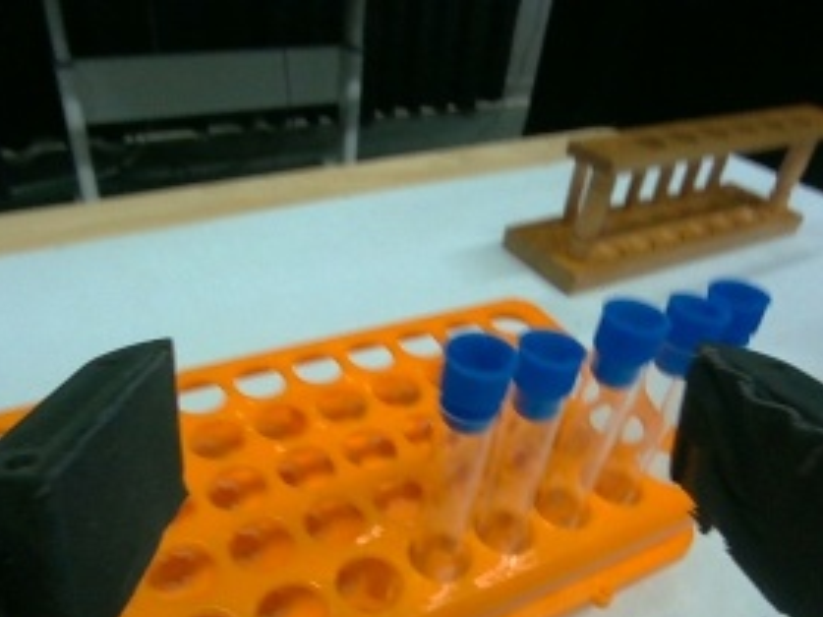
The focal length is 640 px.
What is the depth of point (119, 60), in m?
1.546
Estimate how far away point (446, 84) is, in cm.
256.4
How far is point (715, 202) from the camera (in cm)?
48.7
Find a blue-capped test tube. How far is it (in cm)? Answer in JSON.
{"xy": [479, 364], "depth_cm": 15.2}
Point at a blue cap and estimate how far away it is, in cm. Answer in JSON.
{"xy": [632, 332], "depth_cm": 15.3}
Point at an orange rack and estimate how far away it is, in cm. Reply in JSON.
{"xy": [284, 612], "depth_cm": 17.1}
